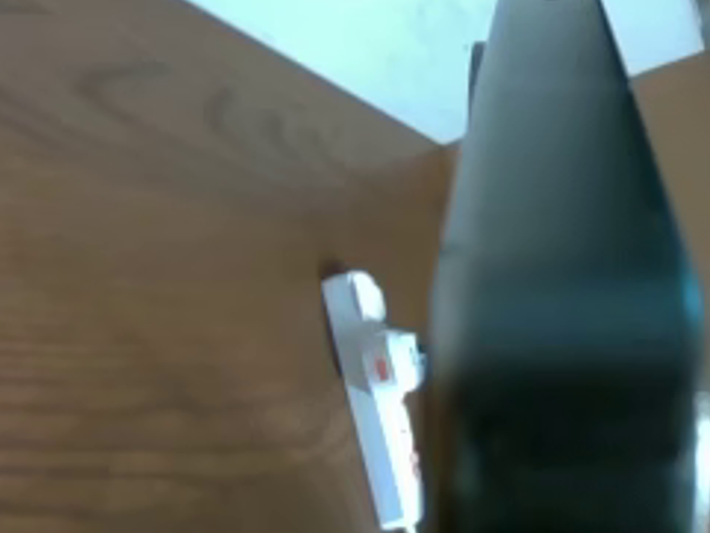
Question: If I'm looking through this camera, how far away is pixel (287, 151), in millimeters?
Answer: 822 mm.

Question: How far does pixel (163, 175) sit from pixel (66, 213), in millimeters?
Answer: 106 mm.

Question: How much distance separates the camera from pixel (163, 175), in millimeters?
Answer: 645 mm.

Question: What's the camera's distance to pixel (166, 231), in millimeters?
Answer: 631 mm.

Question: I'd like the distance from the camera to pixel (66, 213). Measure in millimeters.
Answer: 549 mm.

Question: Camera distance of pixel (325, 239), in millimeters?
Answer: 837 mm.

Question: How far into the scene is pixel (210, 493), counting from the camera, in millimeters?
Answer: 589 mm.

